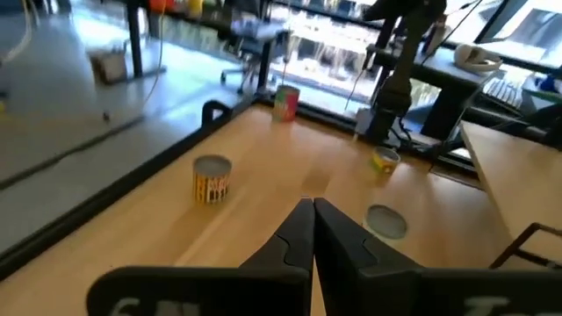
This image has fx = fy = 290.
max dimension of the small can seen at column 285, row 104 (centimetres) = 9.2
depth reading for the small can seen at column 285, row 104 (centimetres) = 76.9
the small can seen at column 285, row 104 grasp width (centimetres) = 6.0
